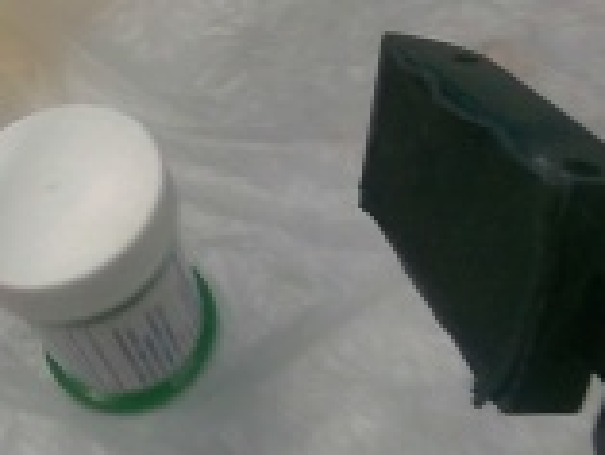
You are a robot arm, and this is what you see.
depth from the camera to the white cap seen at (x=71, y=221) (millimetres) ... 135
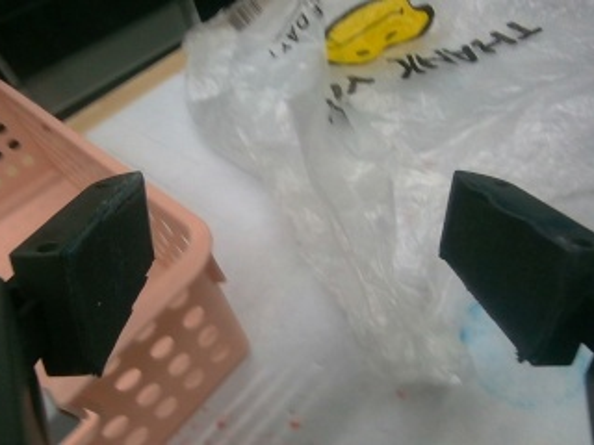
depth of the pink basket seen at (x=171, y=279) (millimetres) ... 125
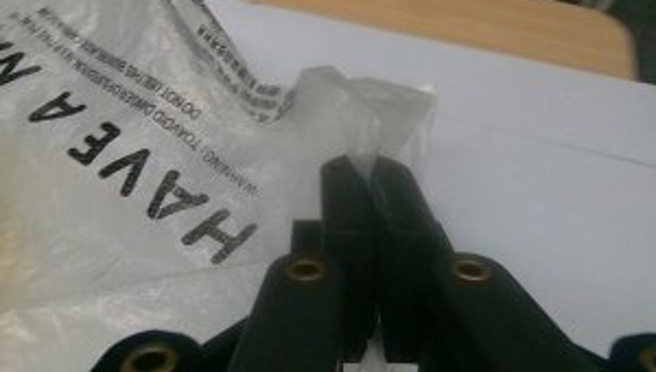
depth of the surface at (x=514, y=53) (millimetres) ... 265
